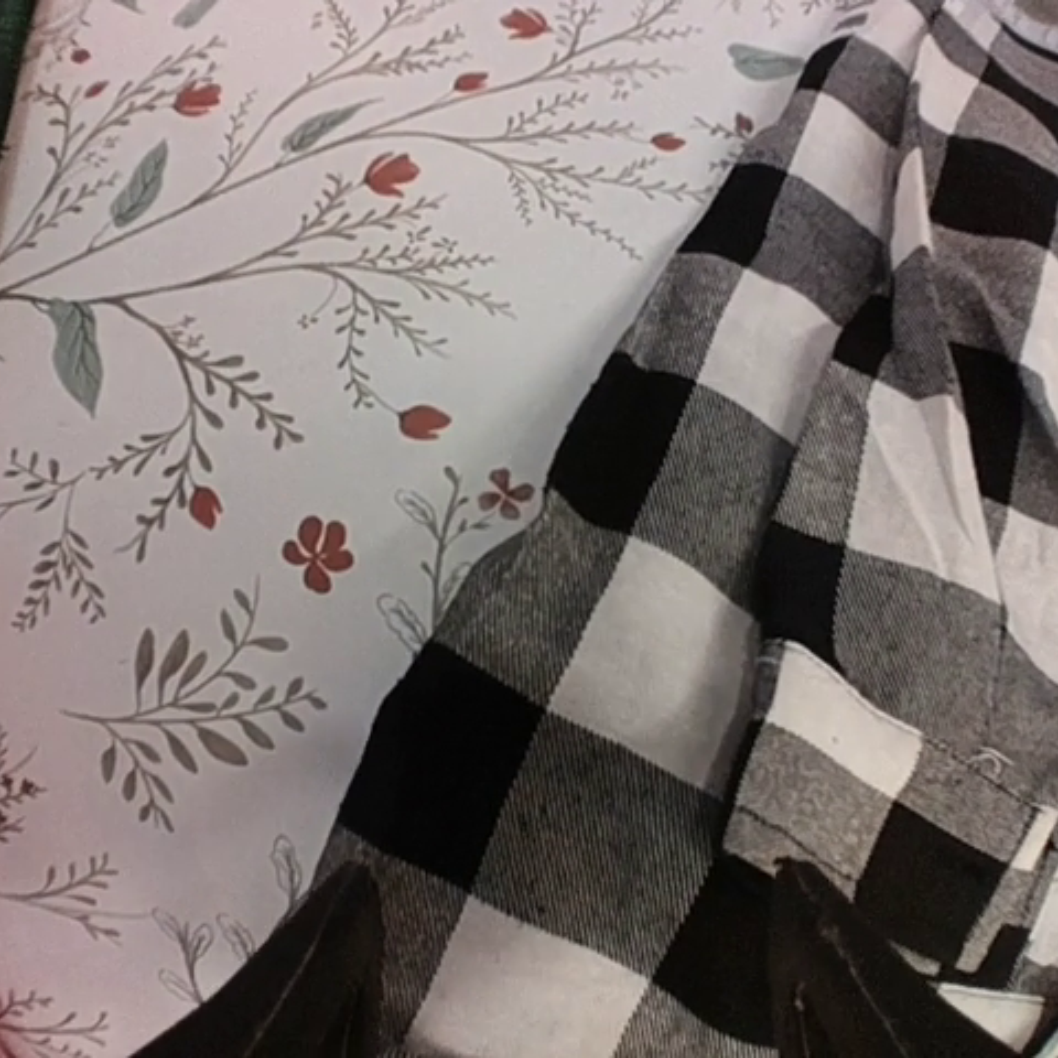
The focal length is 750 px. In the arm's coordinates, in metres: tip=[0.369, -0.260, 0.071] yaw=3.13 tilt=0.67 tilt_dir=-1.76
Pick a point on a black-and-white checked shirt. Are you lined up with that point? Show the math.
Black-and-white checked shirt: pixel (887, 594)
Going straight down, the gripper lands at: (553, 846)
Error right in the picture ≈ 0.068 m
Error up in the picture ≈ 0.046 m
Picture right, in the arm's axes = (cos(yaw), sin(yaw)) = (cos(3.13), sin(3.13)) = (-1.000, 0.012)
Picture up, in the arm's axes = (-sin(yaw), cos(yaw)) = (-0.012, -1.000)
Move = error right * picture right + error up * picture up = 0.068 * (-1.000, 0.012) + 0.046 * (-0.012, -1.000) = (-0.069, -0.045) m
New position = tip + move = (0.369, -0.260) + (-0.069, -0.045) = (0.300, -0.305) m
Length of the move = sqrt((-0.069)^2 + (-0.045)^2) = 0.082 m
Lined up (within 0.02 m)? 0.082 >= 0.02, so no
